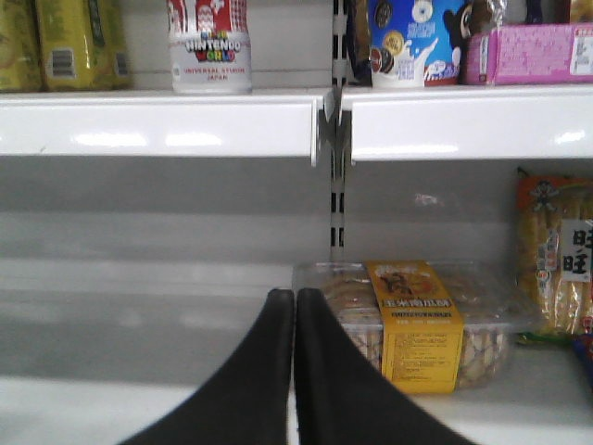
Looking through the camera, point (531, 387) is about 47 cm away.
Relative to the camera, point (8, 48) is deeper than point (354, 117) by 21 cm.
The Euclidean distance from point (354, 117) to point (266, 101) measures 6 cm.
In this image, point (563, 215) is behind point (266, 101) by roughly 28 cm.
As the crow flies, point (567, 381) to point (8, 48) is 65 cm.
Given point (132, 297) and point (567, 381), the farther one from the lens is point (132, 297).
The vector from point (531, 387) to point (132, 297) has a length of 53 cm.
